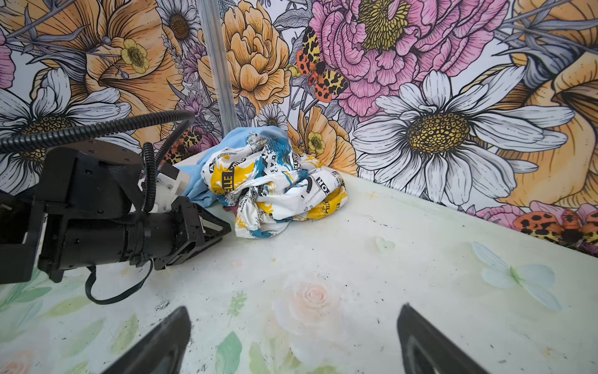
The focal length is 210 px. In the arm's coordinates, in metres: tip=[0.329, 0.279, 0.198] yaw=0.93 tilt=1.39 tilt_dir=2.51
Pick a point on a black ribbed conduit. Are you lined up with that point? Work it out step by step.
Black ribbed conduit: at (73, 134)
Spot straight below the gripper: below the image
Offset right in the image ~ -0.159 m
Offset up in the image ~ 0.105 m
Image right, in the arm's axes = (cos(yaw), sin(yaw)) = (cos(0.93), sin(0.93)) = (0.598, 0.802)
Image up, in the arm's axes = (-sin(yaw), cos(yaw)) = (-0.802, 0.598)
Move = offset right * image right + offset up * image up = -0.159 * (0.598, 0.802) + 0.105 * (-0.802, 0.598) = (-0.179, -0.065) m
New position = tip + move = (0.329, 0.279) + (-0.179, -0.065) = (0.150, 0.214) m
Length of the move = sqrt((-0.179)**2 + (-0.065)**2) = 0.190 m
Lined up (within 0.02 m)? 0.190 >= 0.02, so no
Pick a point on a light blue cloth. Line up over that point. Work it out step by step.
Light blue cloth: at (198, 192)
Spot straight below the gripper: below the image
Offset right in the image ~ -0.199 m
Offset up in the image ~ 0.311 m
Image right, in the arm's axes = (cos(yaw), sin(yaw)) = (cos(0.93), sin(0.93)) = (0.598, 0.802)
Image up, in the arm's axes = (-sin(yaw), cos(yaw)) = (-0.802, 0.598)
Move = offset right * image right + offset up * image up = -0.199 * (0.598, 0.802) + 0.311 * (-0.802, 0.598) = (-0.368, 0.026) m
New position = tip + move = (0.329, 0.279) + (-0.368, 0.026) = (-0.039, 0.305) m
Length of the move = sqrt((-0.368)**2 + 0.026**2) = 0.369 m
Lined up to begin with (within 0.02 m)? 0.369 >= 0.02, so no
